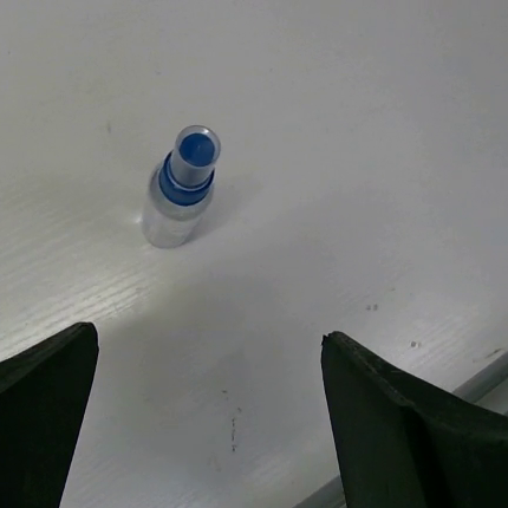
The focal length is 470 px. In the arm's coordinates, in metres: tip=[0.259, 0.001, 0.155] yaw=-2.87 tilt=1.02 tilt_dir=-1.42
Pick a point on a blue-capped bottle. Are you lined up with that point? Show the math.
Blue-capped bottle: at (180, 195)
Spot straight below the gripper: (171, 343)
Error right in the picture ≈ -0.006 m
Error up in the picture ≈ 0.062 m
Picture right, in the arm's axes = (cos(yaw), sin(yaw)) = (cos(-2.87), sin(-2.87)) = (-0.963, -0.268)
Picture up, in the arm's axes = (-sin(yaw), cos(yaw)) = (0.268, -0.963)
Move = error right * picture right + error up * picture up = -0.006 * (-0.963, -0.268) + 0.062 * (0.268, -0.963) = (0.022, -0.058) m
New position = tip + move = (0.259, 0.001) + (0.022, -0.058) = (0.281, -0.057) m
Length of the move = sqrt(0.022^2 + (-0.058)^2) = 0.062 m
Lined up (within 0.02 m)? 0.062 >= 0.02, so no
